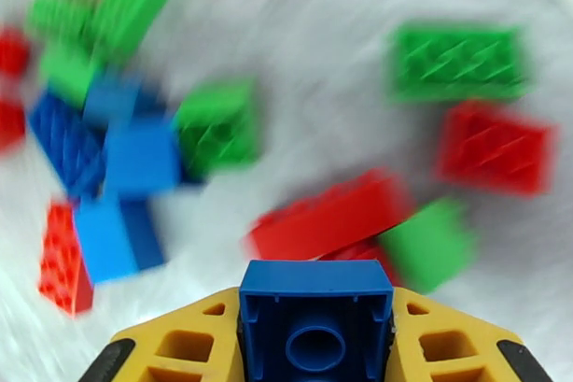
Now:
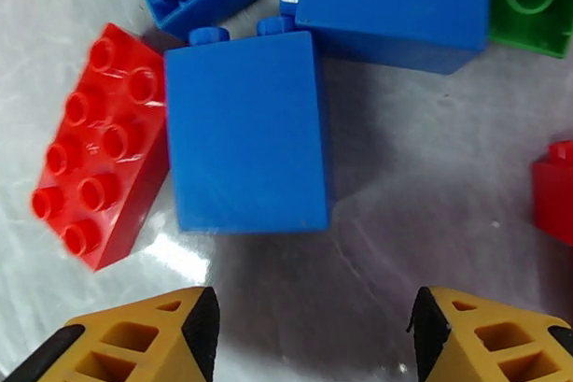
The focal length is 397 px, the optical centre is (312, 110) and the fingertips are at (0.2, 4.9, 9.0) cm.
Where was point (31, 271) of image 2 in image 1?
[47, 335]
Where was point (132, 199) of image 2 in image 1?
[80, 279]
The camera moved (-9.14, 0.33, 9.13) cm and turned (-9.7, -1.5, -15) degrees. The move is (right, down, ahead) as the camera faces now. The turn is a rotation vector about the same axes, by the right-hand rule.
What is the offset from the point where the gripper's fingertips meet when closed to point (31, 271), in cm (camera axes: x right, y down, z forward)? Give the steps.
In image 1: (47, 335)
Lens distortion: too large to triangulate
Depth by eye: about 11.6 cm
Right of the camera: about -11.4 cm
Down from the camera: about 6.5 cm
Offset = (right, down, depth) - fingertips = (-11.4, 6.5, 11.6) - (0.2, 4.9, 9.0) = (-11.6, 1.6, 2.6) cm
Is that point where the fingertips would close? no
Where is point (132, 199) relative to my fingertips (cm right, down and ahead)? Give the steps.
In image 1: (80, 279)
Lens distortion: too large to triangulate
Depth by eye: about 9.5 cm
Right of the camera: about -4.8 cm
Down from the camera: about 2.4 cm
Offset = (right, down, depth) - fingertips = (-4.8, 2.4, 9.5) - (0.2, 4.9, 9.0) = (-5.0, -2.5, 0.5) cm
Is that point where the fingertips would close? no
